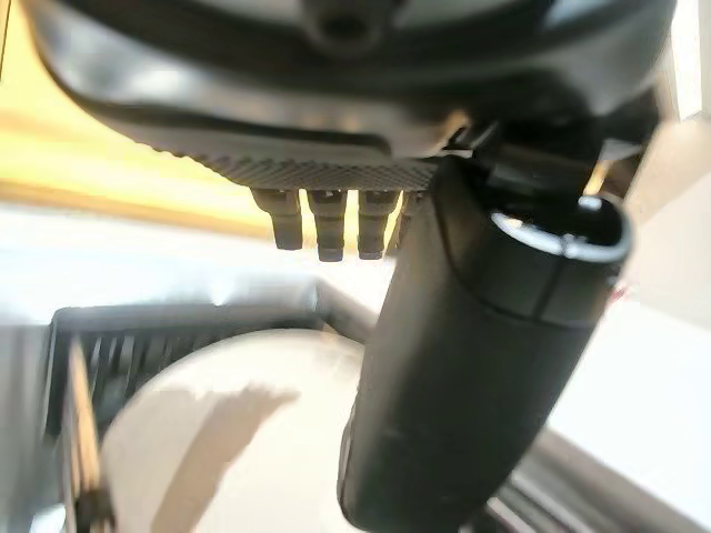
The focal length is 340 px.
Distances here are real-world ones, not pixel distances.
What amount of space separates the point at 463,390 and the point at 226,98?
63mm

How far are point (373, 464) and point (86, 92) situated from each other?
9.1cm

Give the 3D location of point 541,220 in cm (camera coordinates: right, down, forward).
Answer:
(2.6, -0.9, 5.1)

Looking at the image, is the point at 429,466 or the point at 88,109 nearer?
the point at 88,109

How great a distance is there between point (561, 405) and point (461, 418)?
22.6 cm

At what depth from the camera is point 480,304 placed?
0.176ft

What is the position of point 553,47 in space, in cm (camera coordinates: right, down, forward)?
(2.2, -2.8, 4.0)

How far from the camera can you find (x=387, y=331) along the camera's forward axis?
2.93 inches

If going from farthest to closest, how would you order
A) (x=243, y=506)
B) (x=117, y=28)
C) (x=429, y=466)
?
(x=243, y=506) → (x=429, y=466) → (x=117, y=28)

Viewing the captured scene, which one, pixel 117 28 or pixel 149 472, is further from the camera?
pixel 149 472

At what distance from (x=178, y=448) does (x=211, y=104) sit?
16.9cm

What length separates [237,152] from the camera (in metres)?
0.07

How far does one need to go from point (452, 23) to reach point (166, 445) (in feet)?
0.65

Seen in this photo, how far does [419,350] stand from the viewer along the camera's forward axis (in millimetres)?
64

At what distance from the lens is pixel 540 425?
69mm

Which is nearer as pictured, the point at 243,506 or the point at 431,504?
the point at 431,504

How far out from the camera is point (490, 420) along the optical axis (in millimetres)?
65

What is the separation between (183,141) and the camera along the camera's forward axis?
2.41 inches

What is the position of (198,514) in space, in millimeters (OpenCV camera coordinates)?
(-73, 100, 145)

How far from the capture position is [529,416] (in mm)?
65

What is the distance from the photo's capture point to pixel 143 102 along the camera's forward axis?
53mm

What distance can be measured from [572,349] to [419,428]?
0.110 ft

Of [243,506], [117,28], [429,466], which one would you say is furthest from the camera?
[243,506]
